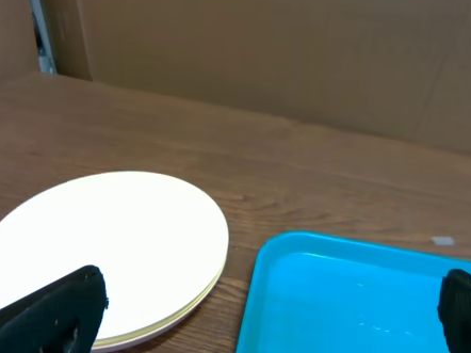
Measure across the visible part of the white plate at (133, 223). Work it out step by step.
Physical size ≈ 17.2 cm
Opposite edges: (3, 219), (209, 289)
Size in pixels = √((209 − 3)² + (289 − 219)²) = 218 px
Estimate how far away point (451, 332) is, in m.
0.090
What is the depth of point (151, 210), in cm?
34.5
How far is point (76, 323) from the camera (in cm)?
8.2
